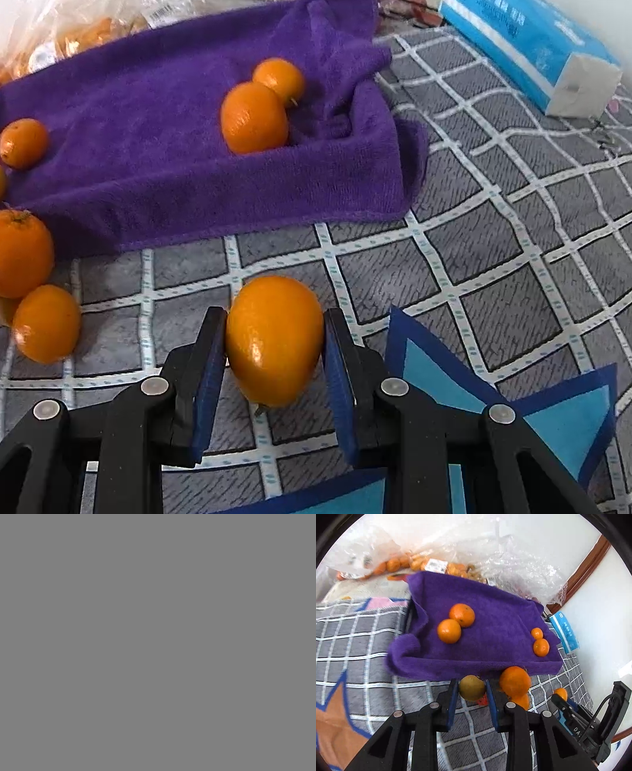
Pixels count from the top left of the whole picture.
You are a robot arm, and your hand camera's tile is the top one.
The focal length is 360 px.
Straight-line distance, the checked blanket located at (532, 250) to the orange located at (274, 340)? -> roughly 11.5 cm
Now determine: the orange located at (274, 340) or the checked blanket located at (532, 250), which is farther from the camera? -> the checked blanket
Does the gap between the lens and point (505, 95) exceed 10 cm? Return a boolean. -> true
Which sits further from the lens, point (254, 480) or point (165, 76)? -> point (165, 76)
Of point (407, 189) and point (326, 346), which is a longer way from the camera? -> point (407, 189)
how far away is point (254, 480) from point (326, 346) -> roughly 5.5 cm
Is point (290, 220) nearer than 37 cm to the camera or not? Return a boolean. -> true
